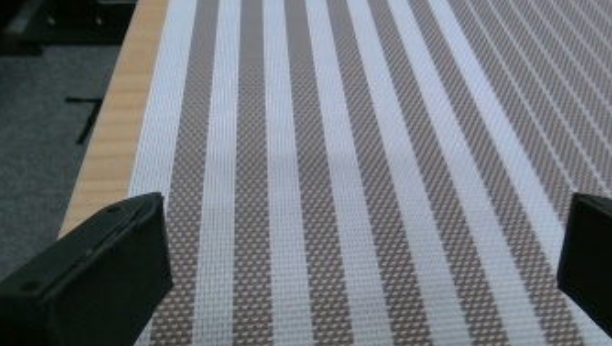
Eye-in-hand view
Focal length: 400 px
* **viewer distance to the placemat at (352, 101):** 17.0 cm
* **pixel (88, 116) or pixel (603, 46) farther away:** pixel (88, 116)
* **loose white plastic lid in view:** no
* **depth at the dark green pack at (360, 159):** dark green pack not visible
